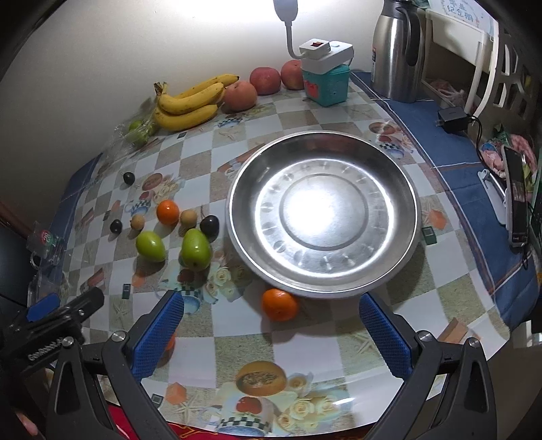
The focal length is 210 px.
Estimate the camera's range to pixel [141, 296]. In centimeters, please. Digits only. 24.6
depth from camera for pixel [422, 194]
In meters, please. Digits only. 0.235
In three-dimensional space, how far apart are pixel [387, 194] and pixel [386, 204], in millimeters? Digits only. 16
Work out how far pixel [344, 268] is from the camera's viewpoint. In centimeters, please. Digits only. 21.7
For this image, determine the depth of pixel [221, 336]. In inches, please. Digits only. 8.2
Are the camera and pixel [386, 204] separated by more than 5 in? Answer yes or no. yes
